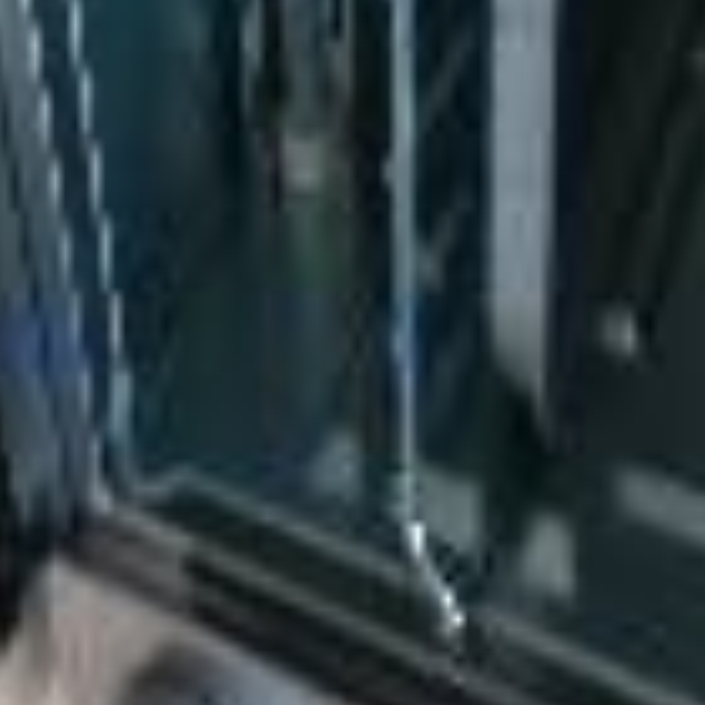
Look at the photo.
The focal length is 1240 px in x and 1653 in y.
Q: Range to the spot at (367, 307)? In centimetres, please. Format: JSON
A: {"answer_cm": 29.2}
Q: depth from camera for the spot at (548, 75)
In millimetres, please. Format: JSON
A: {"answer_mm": 211}
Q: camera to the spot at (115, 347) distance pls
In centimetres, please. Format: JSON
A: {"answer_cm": 26.5}
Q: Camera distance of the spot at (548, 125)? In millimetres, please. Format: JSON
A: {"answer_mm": 216}
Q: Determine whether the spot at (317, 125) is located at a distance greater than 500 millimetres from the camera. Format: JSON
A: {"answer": false}
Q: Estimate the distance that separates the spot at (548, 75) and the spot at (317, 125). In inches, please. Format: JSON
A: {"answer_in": 4.2}
